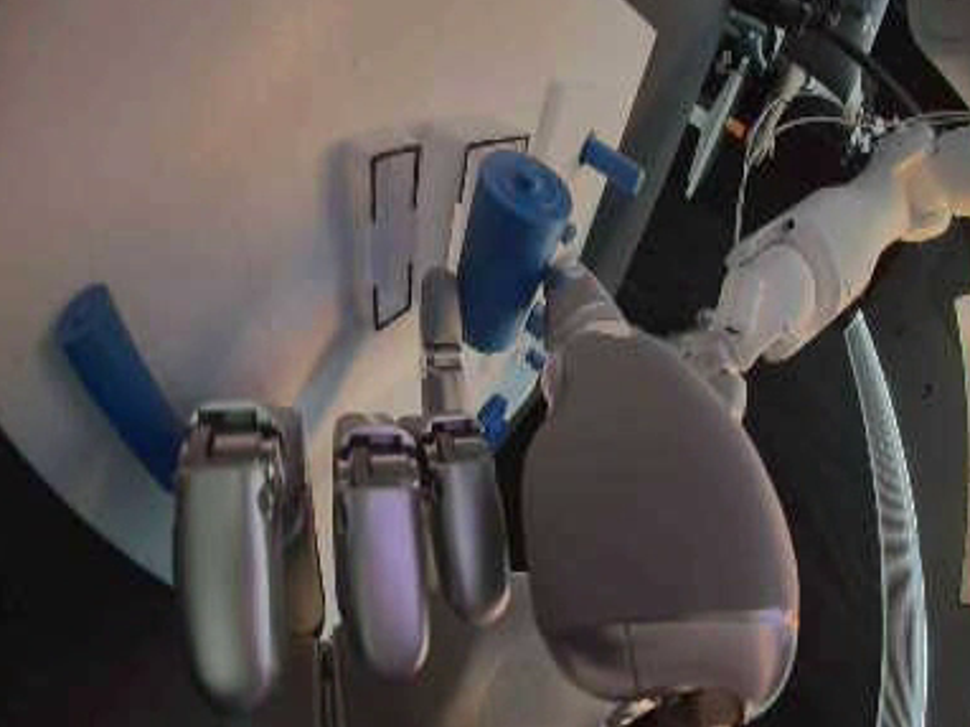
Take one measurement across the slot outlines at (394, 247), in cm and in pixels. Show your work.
Actual size ≈ 5.5 cm
Edge pixels: (394, 151), (394, 321)
Size in the image = 321 − 151 = 170 px
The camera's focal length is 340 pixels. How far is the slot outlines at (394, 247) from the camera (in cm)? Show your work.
Depth = focal length × actual size ÷ size in the image = 340 × 5.5 ÷ 170 = 11.0 cm
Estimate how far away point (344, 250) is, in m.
0.107
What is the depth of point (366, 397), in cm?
16.1
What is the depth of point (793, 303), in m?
0.270
